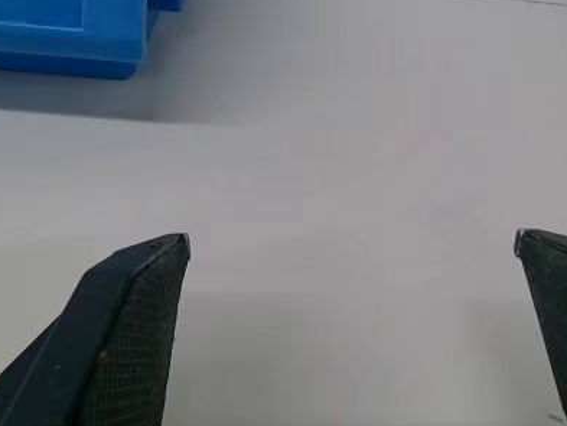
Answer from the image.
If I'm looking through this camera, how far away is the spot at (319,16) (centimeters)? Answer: I'd estimate 22.5 cm.
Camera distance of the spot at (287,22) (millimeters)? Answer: About 218 mm from the camera.
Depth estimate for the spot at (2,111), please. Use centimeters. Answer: Around 16.9 cm.
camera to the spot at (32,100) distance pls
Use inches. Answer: Close to 6.8 in.
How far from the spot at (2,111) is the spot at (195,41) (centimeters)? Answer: Somewhere around 6.8 cm.
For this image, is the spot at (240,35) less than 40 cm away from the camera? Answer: yes
